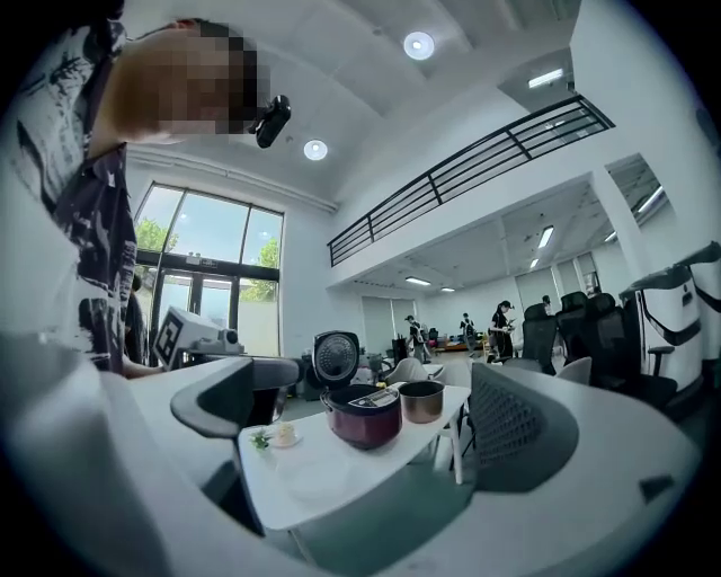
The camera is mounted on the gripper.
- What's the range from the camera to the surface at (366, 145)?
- around 12.5 feet
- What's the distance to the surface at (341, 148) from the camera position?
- around 12.7 feet
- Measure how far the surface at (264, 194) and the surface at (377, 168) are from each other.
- around 9.8 feet
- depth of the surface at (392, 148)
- around 11.0 feet
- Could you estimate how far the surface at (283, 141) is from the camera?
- around 11.1 feet
